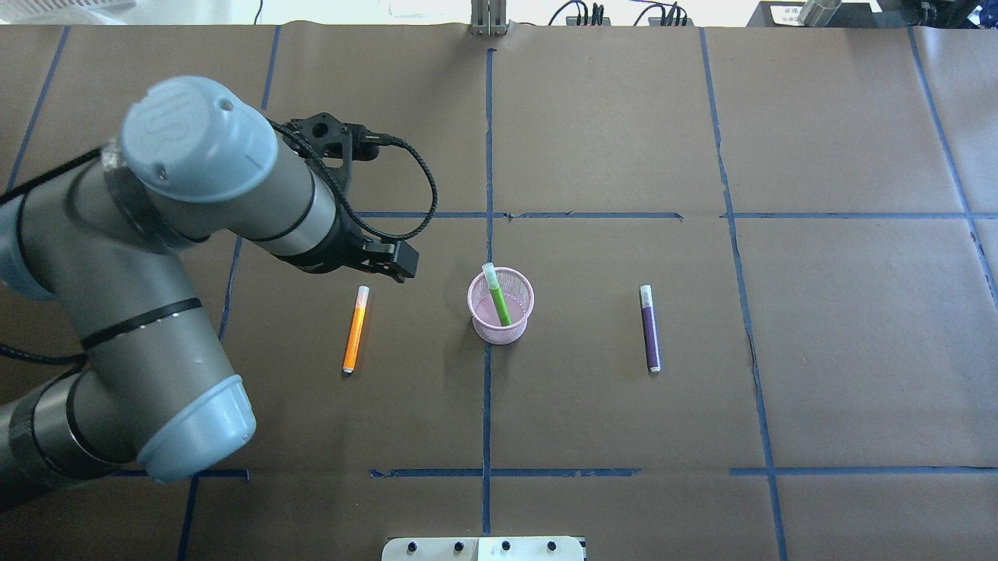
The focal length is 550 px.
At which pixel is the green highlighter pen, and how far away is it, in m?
(489, 271), 0.751 m
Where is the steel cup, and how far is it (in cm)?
(815, 13), 107.3 cm
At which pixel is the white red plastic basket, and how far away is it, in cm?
(11, 11), 114.1 cm
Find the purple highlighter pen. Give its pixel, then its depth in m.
(651, 333), 0.818 m
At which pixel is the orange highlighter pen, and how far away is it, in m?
(362, 297), 0.841 m
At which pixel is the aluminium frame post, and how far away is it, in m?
(488, 17), 0.992 m
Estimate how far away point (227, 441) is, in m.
0.367
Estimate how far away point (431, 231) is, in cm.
88.7
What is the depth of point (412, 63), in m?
1.010
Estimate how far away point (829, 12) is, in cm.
108.3
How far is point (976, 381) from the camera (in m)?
0.810
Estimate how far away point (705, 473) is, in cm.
76.0
